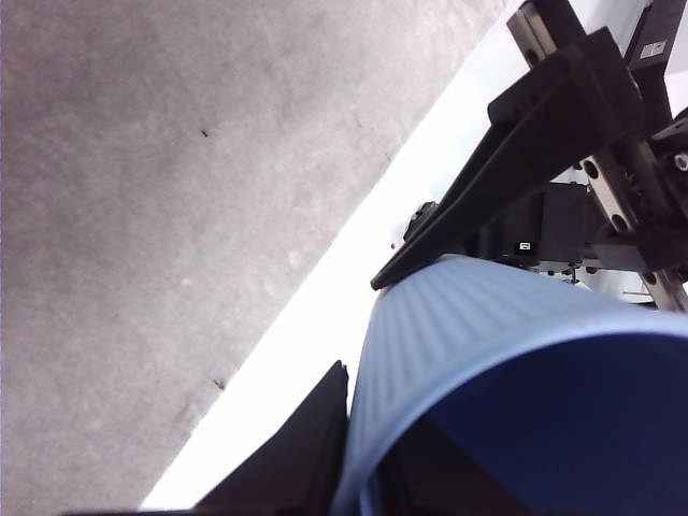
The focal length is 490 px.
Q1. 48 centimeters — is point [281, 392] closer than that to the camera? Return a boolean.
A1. true

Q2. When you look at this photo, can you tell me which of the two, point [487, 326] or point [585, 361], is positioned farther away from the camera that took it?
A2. point [585, 361]

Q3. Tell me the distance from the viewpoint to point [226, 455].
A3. 32 centimeters

